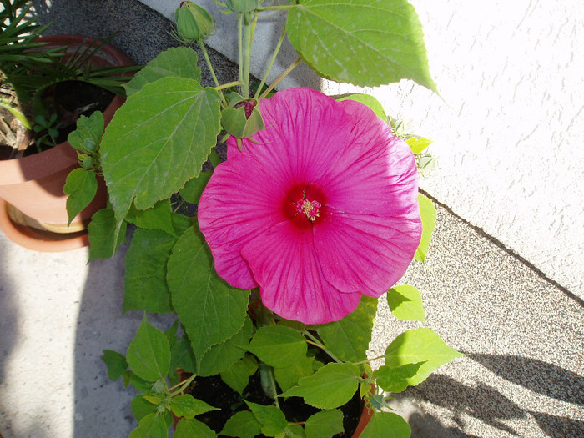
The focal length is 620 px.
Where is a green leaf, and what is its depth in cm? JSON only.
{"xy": [203, 295], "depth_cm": 66.5}
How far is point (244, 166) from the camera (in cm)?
57.2
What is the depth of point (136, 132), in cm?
53.2
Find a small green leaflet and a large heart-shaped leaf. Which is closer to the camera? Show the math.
Small green leaflet: at (328, 385), depth: about 65.6 cm
Large heart-shaped leaf: at (158, 141), depth: about 53.6 cm
Depths: 53.6 < 65.6
Closer: large heart-shaped leaf
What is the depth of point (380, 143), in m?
0.585
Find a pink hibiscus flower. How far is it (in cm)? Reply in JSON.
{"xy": [313, 207], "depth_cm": 61.4}
